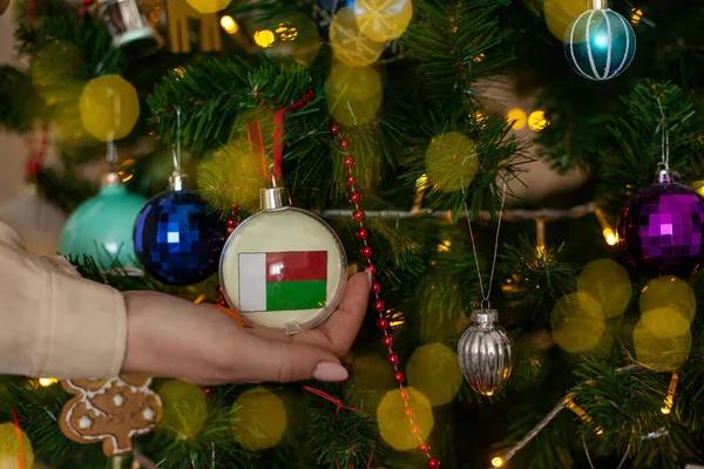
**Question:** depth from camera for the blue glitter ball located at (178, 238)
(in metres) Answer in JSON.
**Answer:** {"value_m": 0.696}

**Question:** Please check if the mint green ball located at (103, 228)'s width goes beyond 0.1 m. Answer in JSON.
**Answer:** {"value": false}

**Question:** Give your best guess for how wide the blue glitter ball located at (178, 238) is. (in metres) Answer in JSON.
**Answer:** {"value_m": 0.060}

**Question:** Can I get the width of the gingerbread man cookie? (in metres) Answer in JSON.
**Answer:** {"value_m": 0.064}

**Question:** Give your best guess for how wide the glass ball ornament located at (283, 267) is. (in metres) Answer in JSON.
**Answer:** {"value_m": 0.077}

